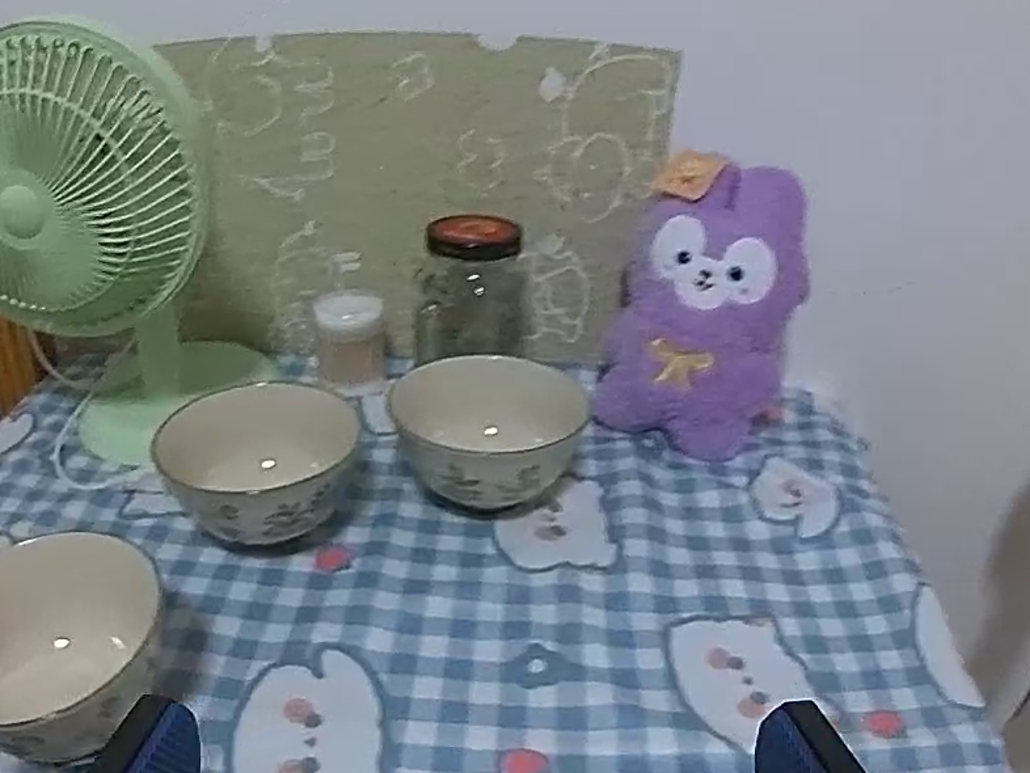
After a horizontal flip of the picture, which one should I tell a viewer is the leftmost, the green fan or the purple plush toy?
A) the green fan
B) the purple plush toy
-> B
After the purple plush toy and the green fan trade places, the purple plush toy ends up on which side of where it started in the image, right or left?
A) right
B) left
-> B
